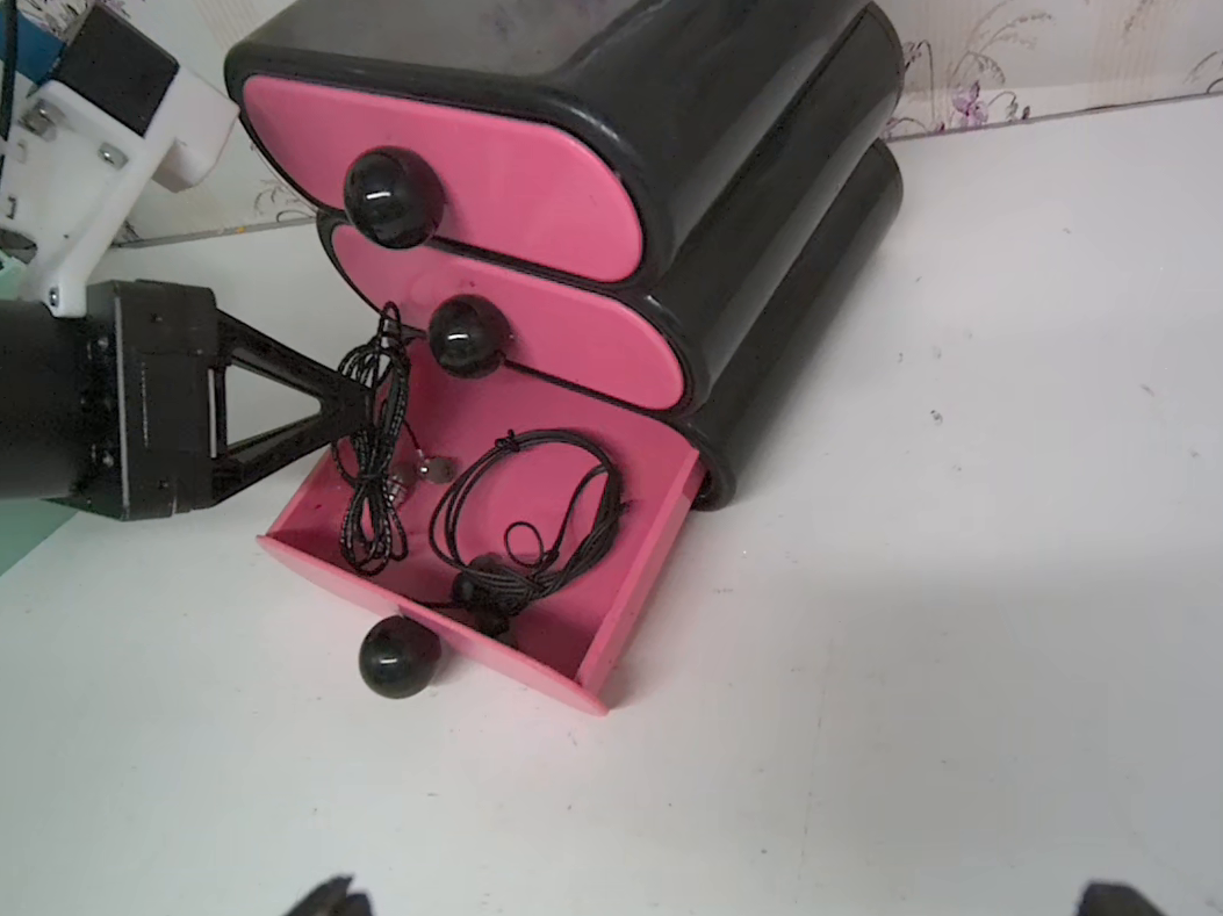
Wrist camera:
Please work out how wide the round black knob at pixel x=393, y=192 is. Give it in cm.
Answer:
3.1
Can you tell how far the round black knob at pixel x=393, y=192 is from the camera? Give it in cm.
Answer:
25.1
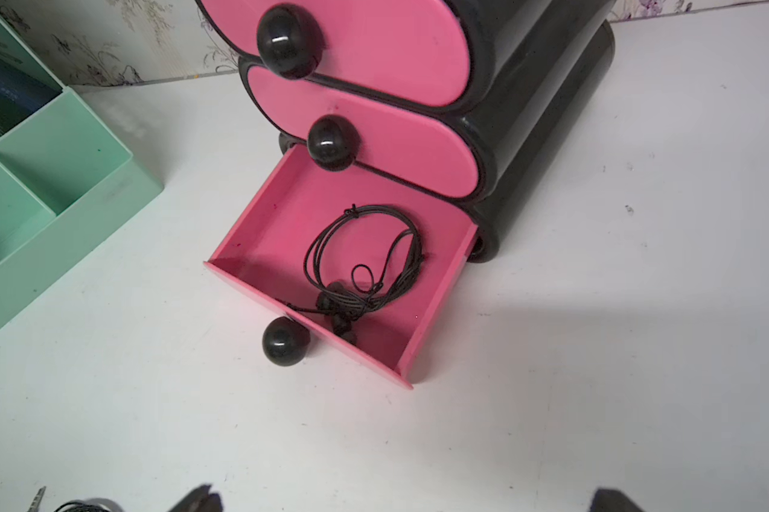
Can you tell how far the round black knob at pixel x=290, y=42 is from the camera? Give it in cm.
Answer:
18.5
